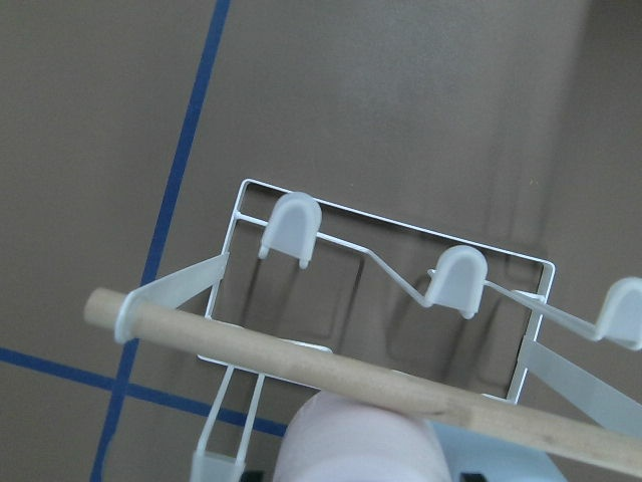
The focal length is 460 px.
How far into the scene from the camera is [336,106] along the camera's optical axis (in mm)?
334

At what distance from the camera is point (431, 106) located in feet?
1.094

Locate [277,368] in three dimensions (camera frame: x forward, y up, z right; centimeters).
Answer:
(16.5, -4.6, -1.6)

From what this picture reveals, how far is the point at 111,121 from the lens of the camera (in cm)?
33.5

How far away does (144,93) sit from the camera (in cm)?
33.4

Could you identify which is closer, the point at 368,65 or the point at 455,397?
the point at 455,397

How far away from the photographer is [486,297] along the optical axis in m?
0.336

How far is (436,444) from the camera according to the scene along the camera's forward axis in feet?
0.538

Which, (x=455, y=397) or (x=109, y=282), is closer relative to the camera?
(x=455, y=397)

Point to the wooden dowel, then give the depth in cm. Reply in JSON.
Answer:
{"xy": [302, 363], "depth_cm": 16.5}

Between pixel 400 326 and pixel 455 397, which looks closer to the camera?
pixel 455 397

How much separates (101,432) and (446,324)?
10.51 inches

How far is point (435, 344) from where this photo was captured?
33.8cm

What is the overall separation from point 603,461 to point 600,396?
85 millimetres

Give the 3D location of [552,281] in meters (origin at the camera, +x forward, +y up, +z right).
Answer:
(0.337, -0.031, 0.167)

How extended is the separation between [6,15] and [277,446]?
37.1 centimetres

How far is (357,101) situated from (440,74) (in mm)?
63

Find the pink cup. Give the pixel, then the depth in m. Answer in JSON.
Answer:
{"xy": [361, 442], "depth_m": 0.143}

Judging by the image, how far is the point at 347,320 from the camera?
0.337 meters
